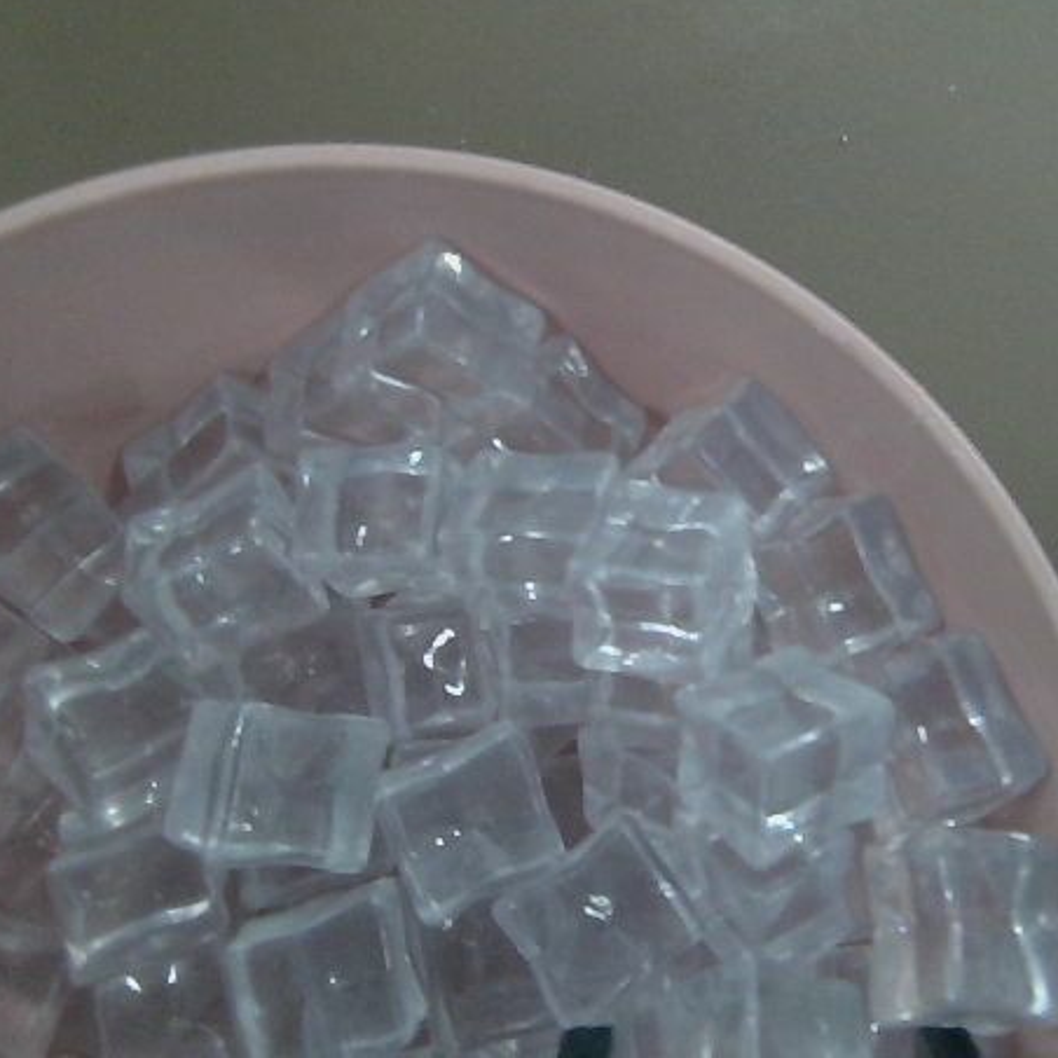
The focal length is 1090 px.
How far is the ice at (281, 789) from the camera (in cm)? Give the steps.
True size ≈ 2.8 cm
Opposite edges: (175, 775), (370, 801)
Size in the image = sqrt((370 - 175)^2 + (801 - 775)^2) = 197 px
Depth = focal length * true size / size in the image = 1090 * 2.8 / 197 = 15.5 cm
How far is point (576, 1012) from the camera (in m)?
0.162
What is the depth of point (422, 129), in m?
0.254
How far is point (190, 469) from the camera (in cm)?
17.3
